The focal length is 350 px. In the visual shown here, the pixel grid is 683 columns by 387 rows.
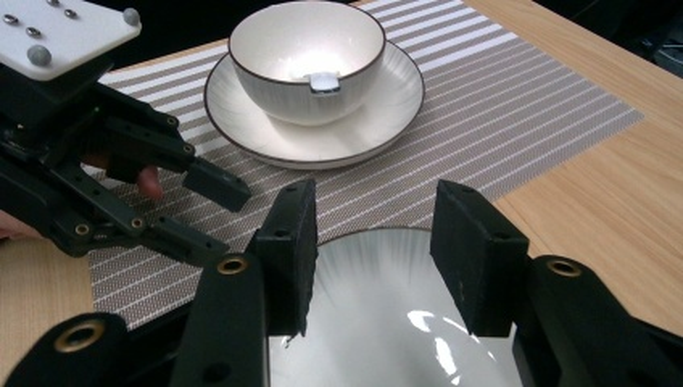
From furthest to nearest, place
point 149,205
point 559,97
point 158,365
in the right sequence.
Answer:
point 559,97 > point 149,205 > point 158,365

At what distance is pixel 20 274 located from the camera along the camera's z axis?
22.4 cm

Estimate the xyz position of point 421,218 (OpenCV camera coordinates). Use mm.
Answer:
(56, 18, 246)

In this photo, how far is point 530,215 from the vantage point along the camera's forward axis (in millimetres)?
247

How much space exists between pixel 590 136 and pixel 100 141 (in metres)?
0.360

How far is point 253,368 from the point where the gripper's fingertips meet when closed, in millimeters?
70

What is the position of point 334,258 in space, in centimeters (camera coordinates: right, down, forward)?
(-0.4, 3.6, 19.3)

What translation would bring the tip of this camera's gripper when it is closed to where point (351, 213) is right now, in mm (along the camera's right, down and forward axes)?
(-1, 8, 137)

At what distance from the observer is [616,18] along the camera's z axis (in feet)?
3.844

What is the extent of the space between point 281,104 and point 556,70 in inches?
11.33

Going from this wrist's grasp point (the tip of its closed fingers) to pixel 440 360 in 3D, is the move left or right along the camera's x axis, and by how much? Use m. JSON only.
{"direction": "right", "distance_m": 0.043}

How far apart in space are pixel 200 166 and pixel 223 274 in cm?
16.7

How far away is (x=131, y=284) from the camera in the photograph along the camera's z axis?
8.62 inches

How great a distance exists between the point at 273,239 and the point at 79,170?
0.491 ft

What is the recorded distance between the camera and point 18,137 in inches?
6.02

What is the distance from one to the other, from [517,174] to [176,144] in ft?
0.799

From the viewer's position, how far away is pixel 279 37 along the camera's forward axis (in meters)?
0.289

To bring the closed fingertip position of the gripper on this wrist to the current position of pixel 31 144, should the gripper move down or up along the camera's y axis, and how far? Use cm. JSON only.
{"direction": "up", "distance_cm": 2.8}

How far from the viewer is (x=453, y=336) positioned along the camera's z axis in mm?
187

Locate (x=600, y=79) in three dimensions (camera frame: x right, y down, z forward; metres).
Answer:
(0.254, -0.111, 0.341)

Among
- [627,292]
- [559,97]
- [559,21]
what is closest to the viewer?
[627,292]

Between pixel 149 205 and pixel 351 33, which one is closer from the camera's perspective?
pixel 149 205

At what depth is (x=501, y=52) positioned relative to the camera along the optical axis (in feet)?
1.213

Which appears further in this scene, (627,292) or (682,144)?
(682,144)

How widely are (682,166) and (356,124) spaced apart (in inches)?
10.17

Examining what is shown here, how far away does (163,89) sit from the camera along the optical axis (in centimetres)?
33.6
